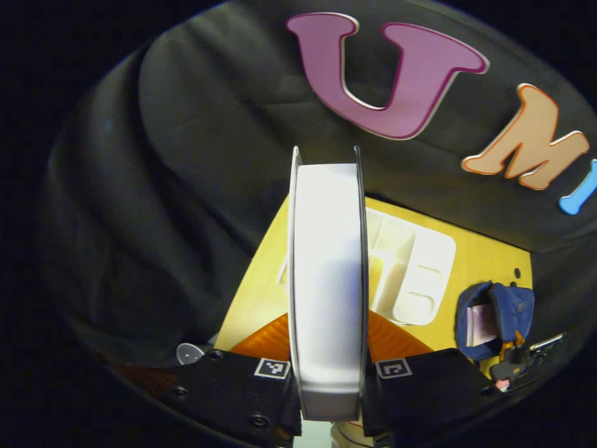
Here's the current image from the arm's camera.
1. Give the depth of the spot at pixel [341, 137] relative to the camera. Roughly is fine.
The spot at pixel [341, 137] has a depth from the camera of 457 mm.
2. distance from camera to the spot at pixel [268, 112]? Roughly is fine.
The spot at pixel [268, 112] has a depth from the camera of 428 mm.
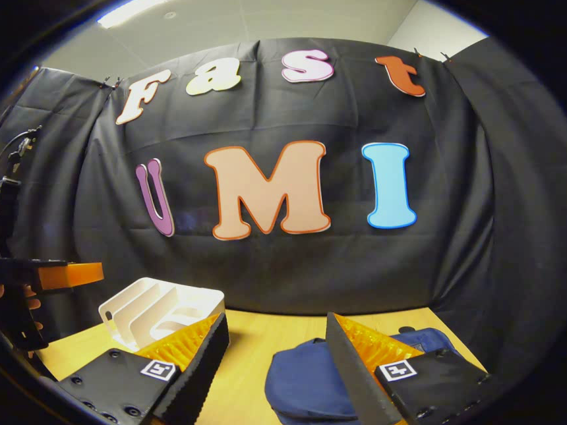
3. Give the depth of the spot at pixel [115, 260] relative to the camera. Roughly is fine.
The spot at pixel [115, 260] has a depth from the camera of 645 mm.
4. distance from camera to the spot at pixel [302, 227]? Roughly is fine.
The spot at pixel [302, 227] has a depth from the camera of 608 mm.
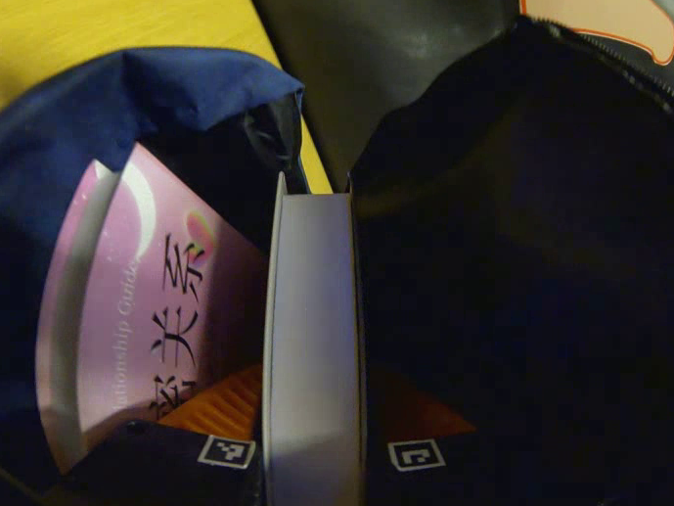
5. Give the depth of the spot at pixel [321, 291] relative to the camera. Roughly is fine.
The spot at pixel [321, 291] has a depth from the camera of 113 mm.
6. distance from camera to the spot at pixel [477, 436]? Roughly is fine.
The spot at pixel [477, 436] has a depth from the camera of 69 mm.
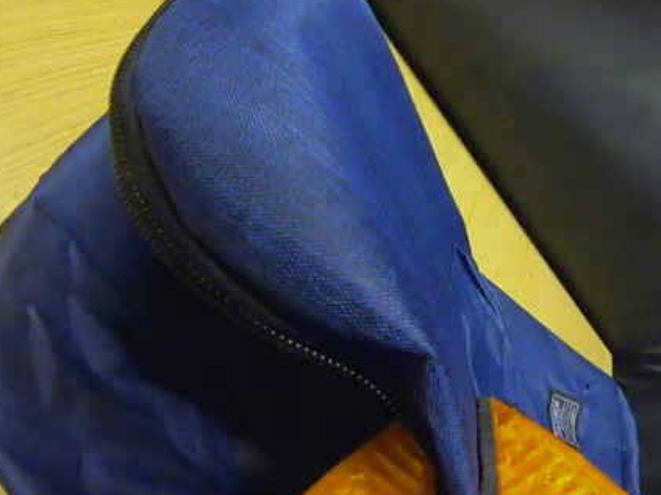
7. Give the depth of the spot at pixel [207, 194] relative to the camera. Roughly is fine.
The spot at pixel [207, 194] has a depth from the camera of 92 mm.
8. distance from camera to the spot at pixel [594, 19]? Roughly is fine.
The spot at pixel [594, 19] has a depth from the camera of 383 mm.
